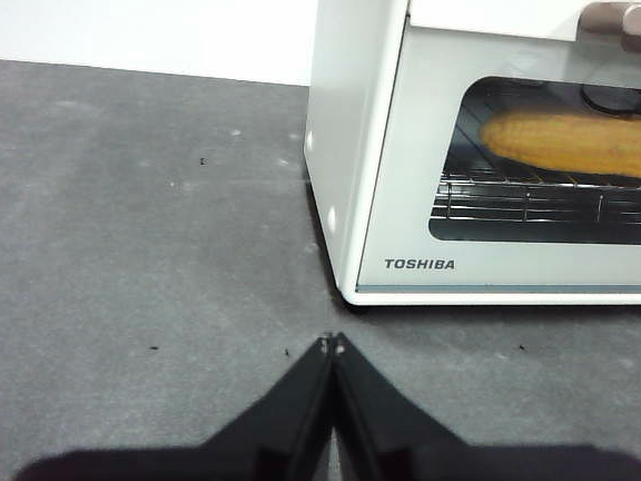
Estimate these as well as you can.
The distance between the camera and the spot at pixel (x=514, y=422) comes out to 25.9 centimetres.
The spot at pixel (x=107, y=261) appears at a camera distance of 33.5 centimetres.
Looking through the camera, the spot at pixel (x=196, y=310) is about 30.5 centimetres away.
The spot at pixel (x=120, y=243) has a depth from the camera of 35.4 centimetres.
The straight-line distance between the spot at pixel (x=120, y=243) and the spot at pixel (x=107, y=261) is 2.2 centimetres.
